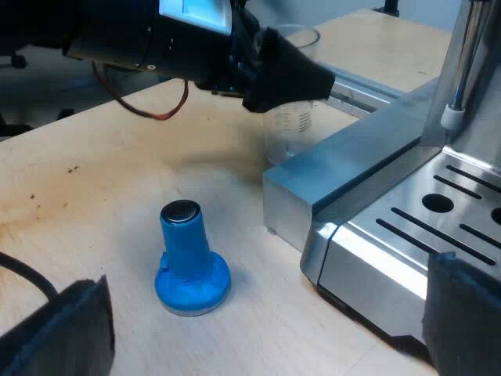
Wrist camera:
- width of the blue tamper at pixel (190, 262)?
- Roughly 4.2cm.
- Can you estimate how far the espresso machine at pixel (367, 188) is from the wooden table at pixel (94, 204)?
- Roughly 22.8cm.
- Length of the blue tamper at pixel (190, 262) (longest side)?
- Roughly 7.5cm.
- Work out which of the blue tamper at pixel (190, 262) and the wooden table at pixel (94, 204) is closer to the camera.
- The blue tamper.
